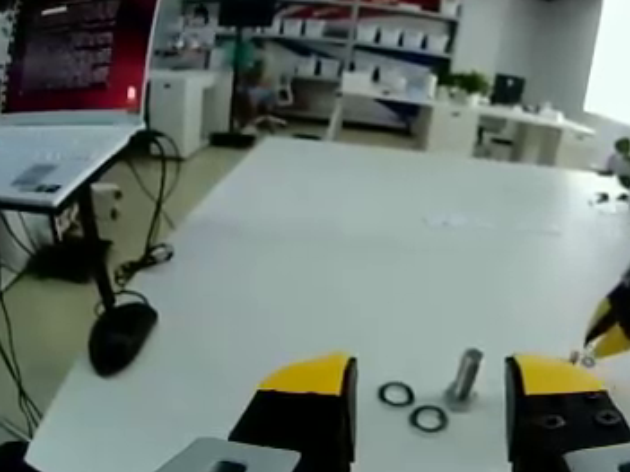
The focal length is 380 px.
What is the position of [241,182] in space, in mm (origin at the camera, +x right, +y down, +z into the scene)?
(-175, -120, 874)

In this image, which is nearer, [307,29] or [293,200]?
[293,200]

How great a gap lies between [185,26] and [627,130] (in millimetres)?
5690

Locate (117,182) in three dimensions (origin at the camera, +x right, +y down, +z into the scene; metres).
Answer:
(-1.872, -0.418, 3.180)

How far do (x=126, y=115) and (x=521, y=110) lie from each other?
3.552 metres

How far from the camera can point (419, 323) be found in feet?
1.485

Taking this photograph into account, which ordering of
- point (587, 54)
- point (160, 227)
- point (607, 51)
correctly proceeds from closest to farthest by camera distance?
point (160, 227)
point (607, 51)
point (587, 54)

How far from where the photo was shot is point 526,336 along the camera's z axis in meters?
0.415

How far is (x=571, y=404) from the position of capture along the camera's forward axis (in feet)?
0.254

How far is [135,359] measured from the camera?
37.8 centimetres

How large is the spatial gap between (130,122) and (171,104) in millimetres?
3189

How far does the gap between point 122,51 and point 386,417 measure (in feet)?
1.959

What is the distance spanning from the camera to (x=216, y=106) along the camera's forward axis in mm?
3826

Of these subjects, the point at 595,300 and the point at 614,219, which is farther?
the point at 614,219

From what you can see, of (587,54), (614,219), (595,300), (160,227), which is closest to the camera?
(595,300)

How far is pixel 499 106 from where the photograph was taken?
3.118 metres

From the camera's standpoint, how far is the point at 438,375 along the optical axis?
37.3cm

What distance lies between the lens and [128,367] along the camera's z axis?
36.8cm

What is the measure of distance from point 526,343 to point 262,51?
16.585 feet

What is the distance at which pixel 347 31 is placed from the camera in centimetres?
462.0

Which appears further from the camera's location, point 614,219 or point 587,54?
point 587,54

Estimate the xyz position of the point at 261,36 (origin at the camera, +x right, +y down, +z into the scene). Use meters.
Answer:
(-0.880, -2.650, 4.711)

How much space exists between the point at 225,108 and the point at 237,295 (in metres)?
3.727
